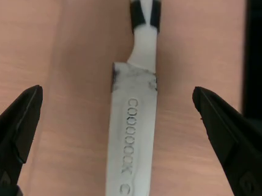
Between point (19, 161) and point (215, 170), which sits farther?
point (215, 170)

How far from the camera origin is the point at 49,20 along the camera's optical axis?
0.242 m

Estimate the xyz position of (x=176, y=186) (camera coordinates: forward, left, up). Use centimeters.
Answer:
(21.7, -4.7, -9.3)

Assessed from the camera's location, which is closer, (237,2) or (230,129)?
(230,129)

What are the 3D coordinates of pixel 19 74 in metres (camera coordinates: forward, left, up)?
(0.226, 0.135, 0.028)

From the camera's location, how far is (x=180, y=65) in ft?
0.793

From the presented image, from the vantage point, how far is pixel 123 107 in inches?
8.50

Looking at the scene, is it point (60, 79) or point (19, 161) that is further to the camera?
point (60, 79)

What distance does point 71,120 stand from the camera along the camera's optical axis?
22.1 cm

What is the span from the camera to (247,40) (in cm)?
25.3

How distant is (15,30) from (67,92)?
10.9 centimetres

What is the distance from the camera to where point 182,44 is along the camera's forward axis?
0.811 ft

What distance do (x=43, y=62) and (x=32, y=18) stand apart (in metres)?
0.063

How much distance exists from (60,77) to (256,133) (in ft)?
0.645

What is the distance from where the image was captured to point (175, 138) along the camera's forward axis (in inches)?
8.88

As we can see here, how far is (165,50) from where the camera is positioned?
9.62 inches

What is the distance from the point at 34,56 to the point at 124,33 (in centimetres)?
11.4

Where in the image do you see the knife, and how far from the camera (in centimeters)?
(135, 127), 21.1 centimeters
